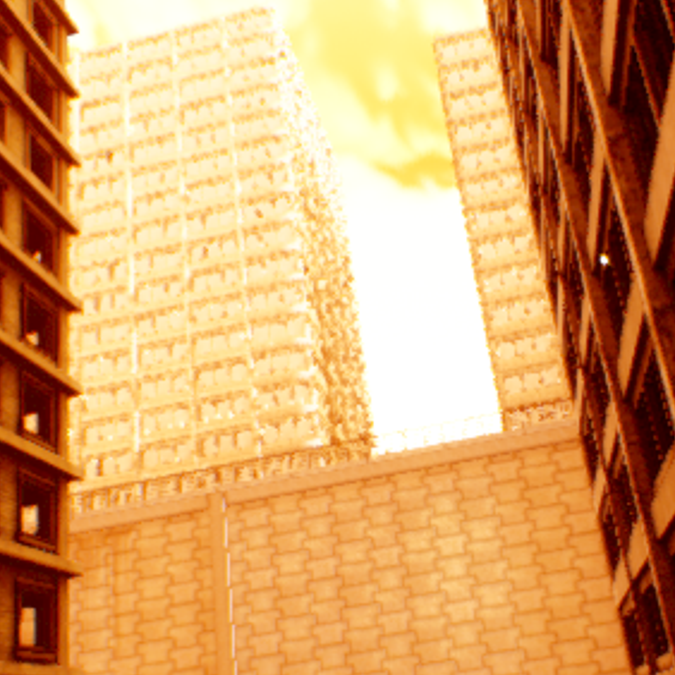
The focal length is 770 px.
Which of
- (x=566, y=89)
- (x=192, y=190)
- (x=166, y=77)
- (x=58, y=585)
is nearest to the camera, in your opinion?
(x=566, y=89)

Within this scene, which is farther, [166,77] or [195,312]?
[166,77]

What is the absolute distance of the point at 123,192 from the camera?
76.2 m

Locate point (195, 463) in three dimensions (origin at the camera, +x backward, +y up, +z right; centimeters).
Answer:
(-6153, -1029, -1096)

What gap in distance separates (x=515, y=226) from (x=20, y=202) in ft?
147

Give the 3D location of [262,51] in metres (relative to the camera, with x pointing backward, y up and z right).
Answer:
(-79.74, 25.86, -6.34)

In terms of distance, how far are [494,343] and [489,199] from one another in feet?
42.9

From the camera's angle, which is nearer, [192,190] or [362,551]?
[362,551]

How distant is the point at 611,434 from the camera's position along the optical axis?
17542 millimetres

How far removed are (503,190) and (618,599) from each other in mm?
48968

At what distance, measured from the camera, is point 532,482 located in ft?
146

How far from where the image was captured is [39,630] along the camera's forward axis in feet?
72.0

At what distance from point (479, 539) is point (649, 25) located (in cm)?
3660

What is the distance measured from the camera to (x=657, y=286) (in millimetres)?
10840

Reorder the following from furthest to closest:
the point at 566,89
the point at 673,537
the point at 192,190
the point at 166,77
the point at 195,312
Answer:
the point at 166,77, the point at 192,190, the point at 195,312, the point at 566,89, the point at 673,537

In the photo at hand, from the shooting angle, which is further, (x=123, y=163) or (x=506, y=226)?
(x=123, y=163)

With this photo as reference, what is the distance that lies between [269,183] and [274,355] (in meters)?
16.9

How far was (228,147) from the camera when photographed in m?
75.3

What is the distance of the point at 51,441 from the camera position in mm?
24250

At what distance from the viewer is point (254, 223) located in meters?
70.7

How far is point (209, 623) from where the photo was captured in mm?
46027

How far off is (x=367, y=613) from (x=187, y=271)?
36899 mm

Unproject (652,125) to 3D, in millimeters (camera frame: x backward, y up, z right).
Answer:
(-12063, 3178, 4901)
